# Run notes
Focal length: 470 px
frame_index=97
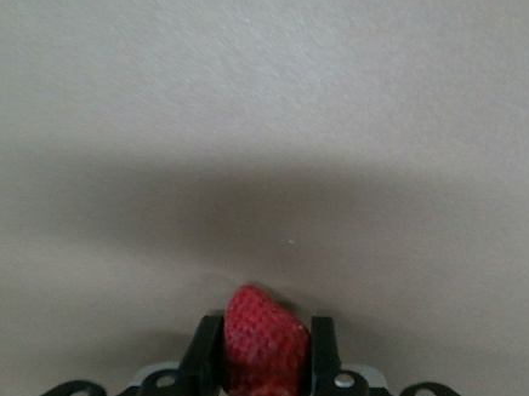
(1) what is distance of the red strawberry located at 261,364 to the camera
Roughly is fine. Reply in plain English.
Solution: The red strawberry located at 261,364 has a depth from the camera of 5 inches.
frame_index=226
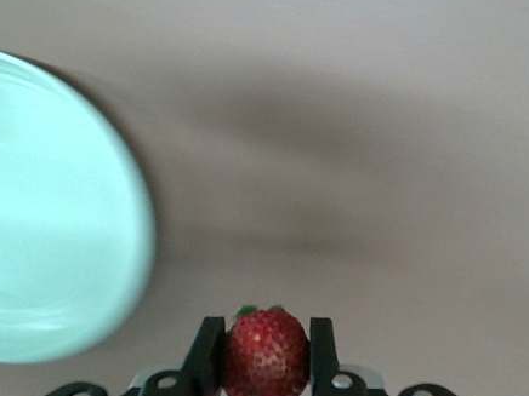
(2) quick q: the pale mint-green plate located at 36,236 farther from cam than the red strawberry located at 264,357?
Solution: Yes
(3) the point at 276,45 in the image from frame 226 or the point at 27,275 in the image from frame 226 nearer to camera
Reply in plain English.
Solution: Comparing how far the point at 276,45 in the image from frame 226 and the point at 27,275 in the image from frame 226 are from the camera, the nearer is the point at 276,45 in the image from frame 226.
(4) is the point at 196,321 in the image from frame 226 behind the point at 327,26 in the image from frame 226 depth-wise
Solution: Yes
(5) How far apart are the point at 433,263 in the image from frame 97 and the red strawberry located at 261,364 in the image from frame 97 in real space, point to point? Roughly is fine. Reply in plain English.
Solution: As the crow flies, the point at 433,263 in the image from frame 97 to the red strawberry located at 261,364 in the image from frame 97 is 3 inches.
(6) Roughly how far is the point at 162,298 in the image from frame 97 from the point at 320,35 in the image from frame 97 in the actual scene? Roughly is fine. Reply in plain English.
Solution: distance from the point at 162,298 in the image from frame 97 to the point at 320,35 in the image from frame 97 is roughly 4 inches
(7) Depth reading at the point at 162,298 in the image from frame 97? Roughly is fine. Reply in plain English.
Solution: Measured from the camera, the point at 162,298 in the image from frame 97 is 6 inches away.
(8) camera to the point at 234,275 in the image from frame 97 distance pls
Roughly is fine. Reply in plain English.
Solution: The z-distance from the camera to the point at 234,275 in the image from frame 97 is 6 inches.
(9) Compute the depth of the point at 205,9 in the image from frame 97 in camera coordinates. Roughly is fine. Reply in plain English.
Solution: The camera sees the point at 205,9 in the image from frame 97 at a depth of 6 inches.
